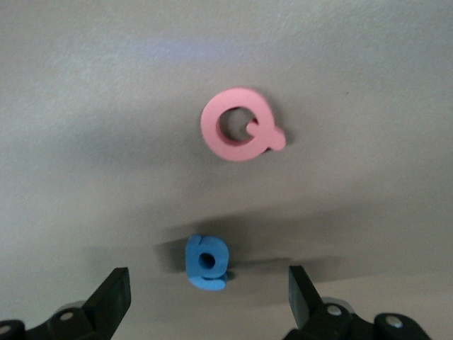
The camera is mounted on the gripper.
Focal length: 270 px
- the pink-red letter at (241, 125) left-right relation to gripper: right
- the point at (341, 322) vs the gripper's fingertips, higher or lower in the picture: lower
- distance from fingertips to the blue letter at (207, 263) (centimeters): 1
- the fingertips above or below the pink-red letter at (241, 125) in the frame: below
